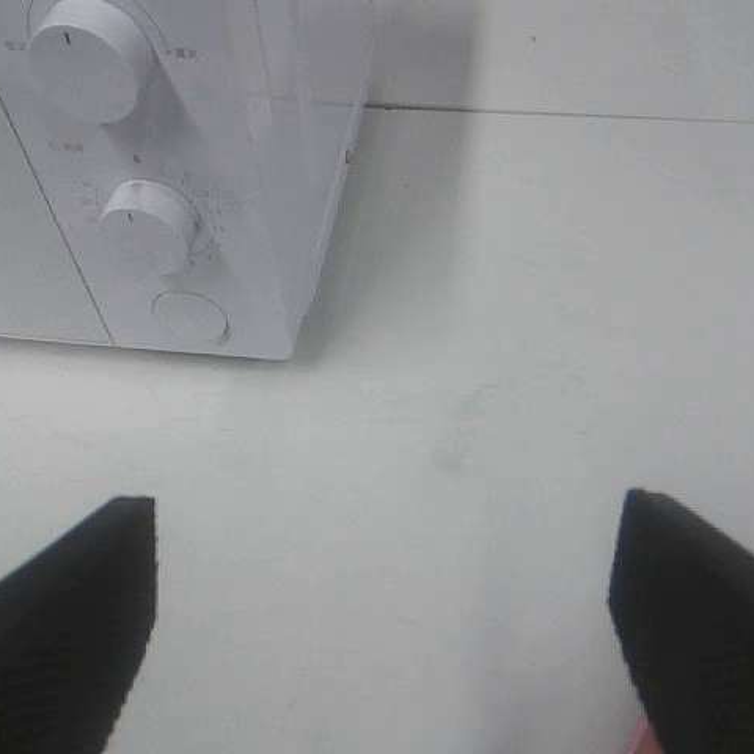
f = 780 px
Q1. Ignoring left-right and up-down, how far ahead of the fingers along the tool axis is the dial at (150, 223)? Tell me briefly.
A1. Around 204 mm to go.

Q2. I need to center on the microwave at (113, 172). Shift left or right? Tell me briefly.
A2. Left.

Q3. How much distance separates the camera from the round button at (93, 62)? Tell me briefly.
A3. Maybe 255 mm.

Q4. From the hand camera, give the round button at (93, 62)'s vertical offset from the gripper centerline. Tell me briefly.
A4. It's 67 mm up.

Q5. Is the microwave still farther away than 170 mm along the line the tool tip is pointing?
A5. Yes

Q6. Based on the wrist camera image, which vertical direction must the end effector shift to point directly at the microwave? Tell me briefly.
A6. It's up.

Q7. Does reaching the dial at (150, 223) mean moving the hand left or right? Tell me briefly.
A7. The dial at (150, 223)? left.

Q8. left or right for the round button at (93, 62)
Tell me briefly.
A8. From what I can see, left.

